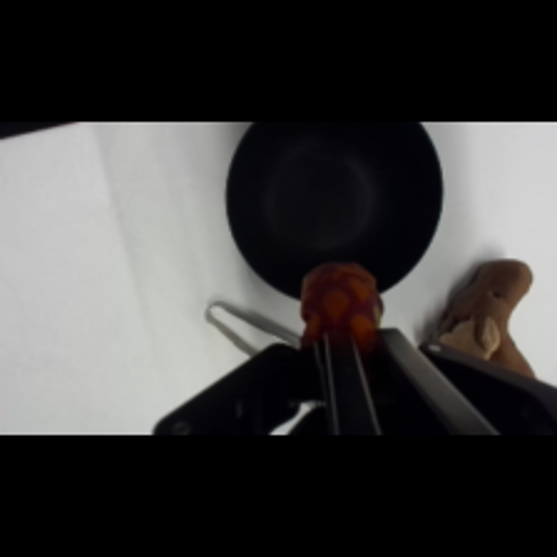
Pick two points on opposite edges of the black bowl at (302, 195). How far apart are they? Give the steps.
Real size ≈ 17.5 cm
Opposite edges: (230, 210), (441, 210)
Apparent size = 441 - 230 = 211 px
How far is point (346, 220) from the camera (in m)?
0.305
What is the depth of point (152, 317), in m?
0.324
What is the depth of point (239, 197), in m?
0.259
